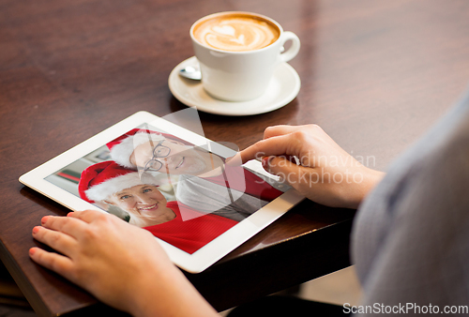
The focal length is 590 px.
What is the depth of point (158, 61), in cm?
76.8
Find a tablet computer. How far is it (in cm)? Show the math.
Pixel: (166, 188)
Opposite edges: (25, 173), (281, 213)
Apparent size = √((281 − 25)² + (213 − 173)²) = 259 px
True size ≈ 24.8 cm
Depth = focal length × true size ÷ apparent size = 590 × 24.8 ÷ 259 = 56.5 cm
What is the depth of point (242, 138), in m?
0.636
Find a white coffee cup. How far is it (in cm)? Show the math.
Pixel: (242, 63)
Opposite edges: (202, 73), (299, 44)
Apparent size = √((299 − 202)² + (73 − 44)²) = 101 px
True size ≈ 11.3 cm
Depth = focal length × true size ÷ apparent size = 590 × 11.3 ÷ 101 = 66.0 cm
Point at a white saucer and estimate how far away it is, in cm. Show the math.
Pixel: (256, 106)
Opposite edges: (171, 92), (297, 93)
Apparent size = √((297 − 171)² + (93 − 92)²) = 126 px
True size ≈ 14.7 cm
Depth = focal length × true size ÷ apparent size = 590 × 14.7 ÷ 126 = 68.8 cm
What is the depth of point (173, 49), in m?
0.795
